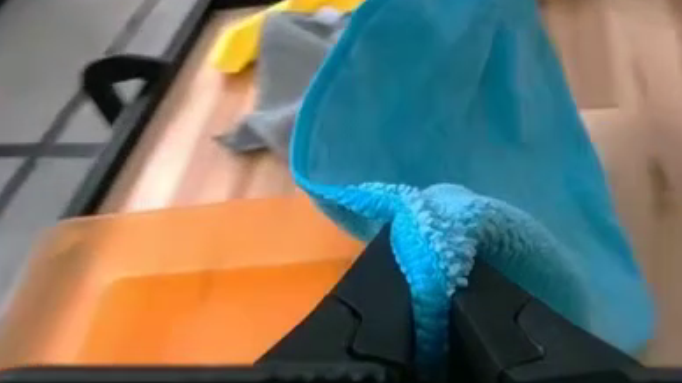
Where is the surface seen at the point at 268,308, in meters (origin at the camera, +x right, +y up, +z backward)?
(-0.052, -0.084, -0.420)

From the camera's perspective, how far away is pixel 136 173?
55.5 centimetres

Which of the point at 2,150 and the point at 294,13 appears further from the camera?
the point at 2,150

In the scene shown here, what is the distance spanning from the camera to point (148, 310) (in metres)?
0.448

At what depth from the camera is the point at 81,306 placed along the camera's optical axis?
0.458 metres

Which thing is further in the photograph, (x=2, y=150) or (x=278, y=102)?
(x=2, y=150)

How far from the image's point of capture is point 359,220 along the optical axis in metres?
0.109

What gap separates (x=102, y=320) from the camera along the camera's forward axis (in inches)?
17.79

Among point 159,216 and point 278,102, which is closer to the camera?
point 159,216

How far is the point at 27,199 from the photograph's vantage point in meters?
2.080

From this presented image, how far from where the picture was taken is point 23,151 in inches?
89.97

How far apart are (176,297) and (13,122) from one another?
238.4 cm

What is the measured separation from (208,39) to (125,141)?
0.175m

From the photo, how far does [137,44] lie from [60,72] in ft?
1.235

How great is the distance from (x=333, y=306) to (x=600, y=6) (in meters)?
0.564

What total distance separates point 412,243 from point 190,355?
14.03 inches

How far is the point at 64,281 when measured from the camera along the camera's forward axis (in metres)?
0.454

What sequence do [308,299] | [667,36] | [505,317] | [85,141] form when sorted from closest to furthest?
[505,317] < [308,299] < [667,36] < [85,141]

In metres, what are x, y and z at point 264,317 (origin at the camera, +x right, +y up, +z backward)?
(-0.054, -0.089, -0.417)

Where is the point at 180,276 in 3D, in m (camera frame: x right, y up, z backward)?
(-0.126, -0.067, -0.460)

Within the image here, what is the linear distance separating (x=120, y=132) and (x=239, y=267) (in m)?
0.231

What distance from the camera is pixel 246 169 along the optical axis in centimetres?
51.8

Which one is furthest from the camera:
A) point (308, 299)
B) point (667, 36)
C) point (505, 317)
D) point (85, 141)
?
point (85, 141)
